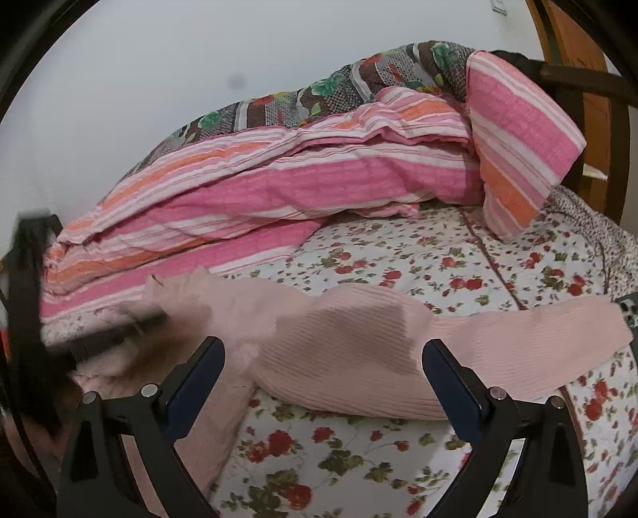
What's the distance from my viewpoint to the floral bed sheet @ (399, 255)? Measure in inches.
about 12.4 inches
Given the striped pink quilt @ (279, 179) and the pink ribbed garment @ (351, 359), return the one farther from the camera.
the striped pink quilt
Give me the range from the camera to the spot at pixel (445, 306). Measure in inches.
about 8.5 inches
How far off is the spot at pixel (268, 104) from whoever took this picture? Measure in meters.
about 0.446 meters
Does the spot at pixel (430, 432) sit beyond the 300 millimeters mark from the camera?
no
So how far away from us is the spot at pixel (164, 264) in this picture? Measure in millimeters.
about 430 millimeters
